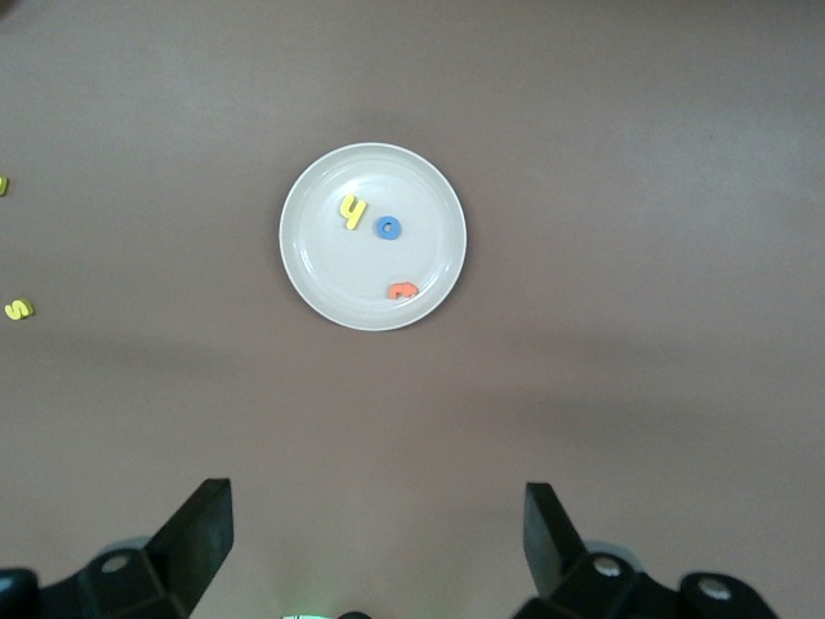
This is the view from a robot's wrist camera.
Along the approach vector, what's the offset from the TCP to the beige plate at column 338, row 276?
Answer:
0.403 m.
Sideways and up-down adjustment to point the claw at the beige plate?
Answer:
Left 0.072 m, up 0.053 m.
